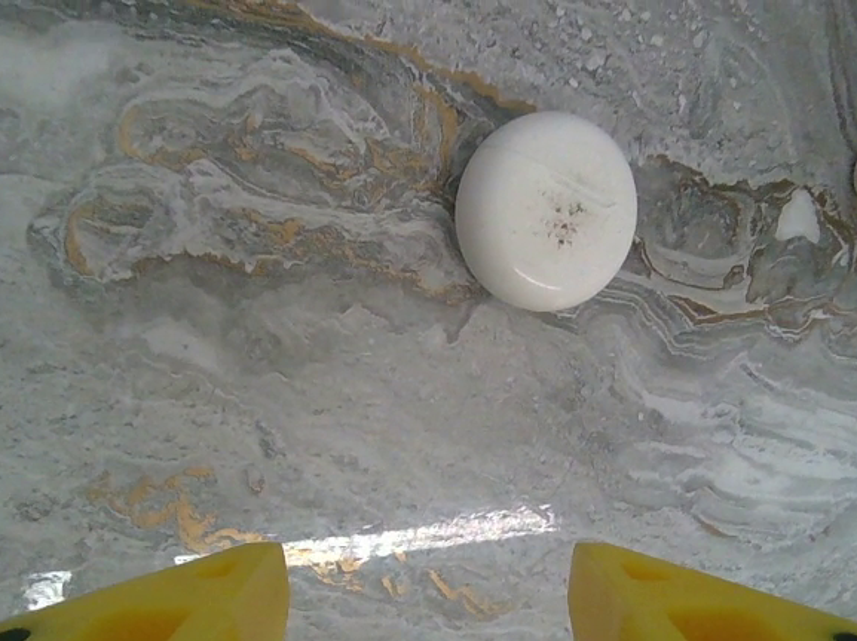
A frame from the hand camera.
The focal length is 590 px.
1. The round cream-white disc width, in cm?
about 4.8 cm
